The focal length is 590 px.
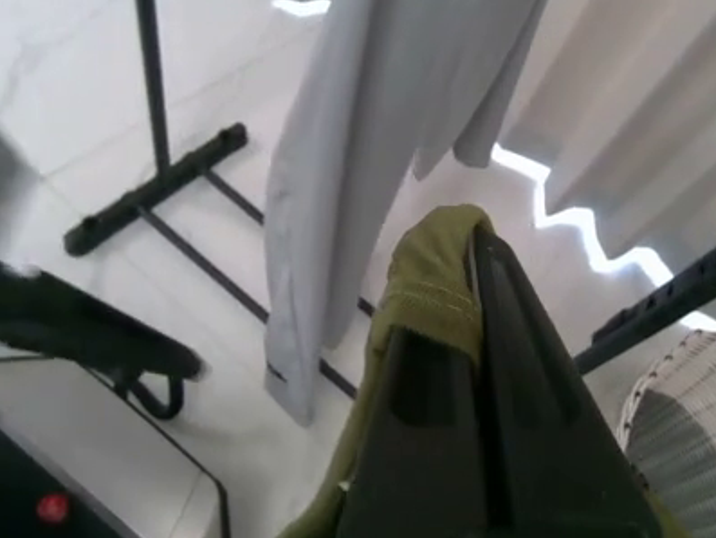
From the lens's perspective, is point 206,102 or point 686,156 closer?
point 686,156

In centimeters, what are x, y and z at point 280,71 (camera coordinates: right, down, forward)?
(-17.4, -44.9, 133.4)

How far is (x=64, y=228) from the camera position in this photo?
1054mm

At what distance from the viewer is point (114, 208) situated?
3.473 feet

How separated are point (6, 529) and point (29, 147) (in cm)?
70.9

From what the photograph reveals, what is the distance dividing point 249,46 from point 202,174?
37.8 centimetres

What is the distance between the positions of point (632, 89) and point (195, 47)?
92.2 centimetres

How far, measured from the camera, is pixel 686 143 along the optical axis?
1.05 meters

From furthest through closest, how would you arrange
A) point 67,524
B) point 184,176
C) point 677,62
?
point 184,176 > point 677,62 > point 67,524

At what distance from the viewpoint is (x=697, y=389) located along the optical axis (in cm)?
78.1

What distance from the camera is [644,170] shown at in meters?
1.14

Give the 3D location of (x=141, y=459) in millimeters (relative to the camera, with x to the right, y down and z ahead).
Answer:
(-248, 219, 696)

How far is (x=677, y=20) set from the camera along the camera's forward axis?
0.94m

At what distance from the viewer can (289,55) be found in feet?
4.48

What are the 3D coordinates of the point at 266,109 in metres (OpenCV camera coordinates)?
(-0.197, -0.346, 1.277)

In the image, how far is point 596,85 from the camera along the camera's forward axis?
1.13 metres

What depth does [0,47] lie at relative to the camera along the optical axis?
119.8 cm

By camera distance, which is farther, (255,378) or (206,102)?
(206,102)

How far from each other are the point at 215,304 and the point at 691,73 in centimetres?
93.2

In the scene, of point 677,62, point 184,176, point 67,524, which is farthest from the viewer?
point 184,176

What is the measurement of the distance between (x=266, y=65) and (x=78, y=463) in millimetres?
942

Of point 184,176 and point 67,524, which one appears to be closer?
point 67,524

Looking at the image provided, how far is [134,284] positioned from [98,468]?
410 mm
